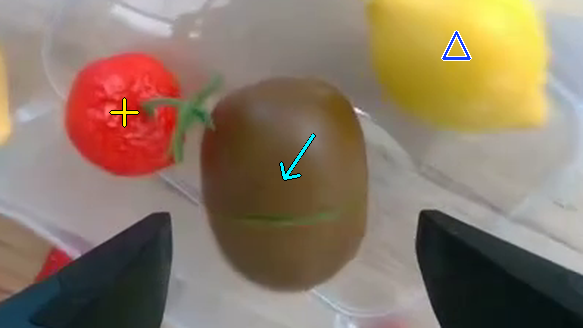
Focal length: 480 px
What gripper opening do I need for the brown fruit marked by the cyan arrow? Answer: 4.8 cm
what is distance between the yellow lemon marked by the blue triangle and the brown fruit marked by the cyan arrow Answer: 5.6 cm
